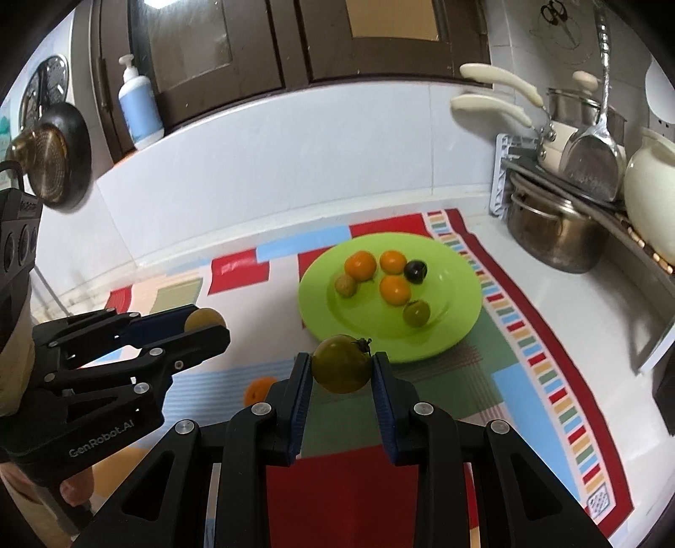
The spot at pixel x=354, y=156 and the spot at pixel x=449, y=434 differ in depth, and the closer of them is the spot at pixel x=449, y=434.
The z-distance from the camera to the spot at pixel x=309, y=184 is 37.6 cm.
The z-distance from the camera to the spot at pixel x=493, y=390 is 19.9 cm.
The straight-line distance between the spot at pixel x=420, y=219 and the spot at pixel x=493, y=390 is 29.5 cm.
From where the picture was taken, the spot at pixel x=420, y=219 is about 40.5 cm away.
